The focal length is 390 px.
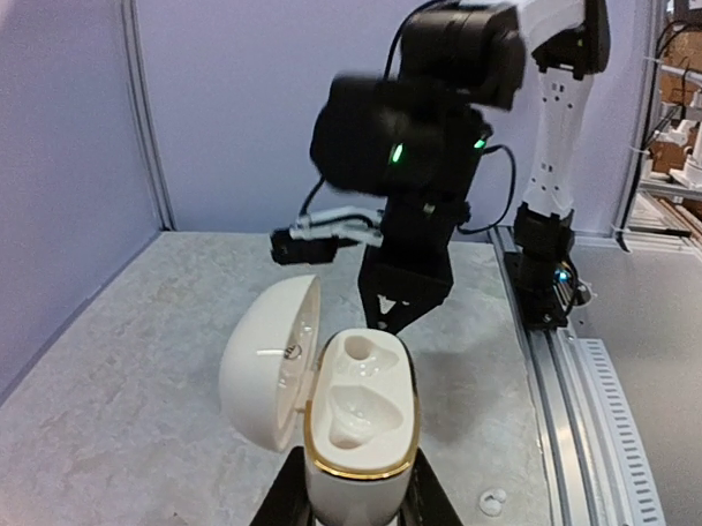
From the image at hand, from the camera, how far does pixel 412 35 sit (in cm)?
23.9

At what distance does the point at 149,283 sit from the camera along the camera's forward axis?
648mm

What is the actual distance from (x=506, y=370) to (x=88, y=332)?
0.623 meters

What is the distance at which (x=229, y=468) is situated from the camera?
0.352 meters

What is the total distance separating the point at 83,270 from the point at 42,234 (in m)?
0.122

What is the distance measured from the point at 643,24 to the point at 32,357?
1.217 m

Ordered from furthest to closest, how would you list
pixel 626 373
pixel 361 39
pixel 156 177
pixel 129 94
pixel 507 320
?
pixel 156 177, pixel 129 94, pixel 361 39, pixel 507 320, pixel 626 373

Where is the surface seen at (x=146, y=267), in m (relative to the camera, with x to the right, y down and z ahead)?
(-0.396, 0.008, 0.694)

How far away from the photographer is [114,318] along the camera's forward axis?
22.04 inches

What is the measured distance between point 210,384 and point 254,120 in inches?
20.20

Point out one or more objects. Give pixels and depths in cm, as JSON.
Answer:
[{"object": "case", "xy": [357, 452], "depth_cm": 6.4}]

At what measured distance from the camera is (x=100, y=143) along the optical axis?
0.641 meters

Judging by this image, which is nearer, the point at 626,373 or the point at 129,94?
the point at 626,373

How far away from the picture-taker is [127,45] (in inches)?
25.59

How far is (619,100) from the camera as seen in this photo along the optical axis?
1.897 feet

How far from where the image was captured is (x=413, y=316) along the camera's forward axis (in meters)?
0.327

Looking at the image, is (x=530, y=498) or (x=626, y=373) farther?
(x=626, y=373)

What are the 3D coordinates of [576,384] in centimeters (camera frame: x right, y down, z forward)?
(27.8, 15.0, 41.3)
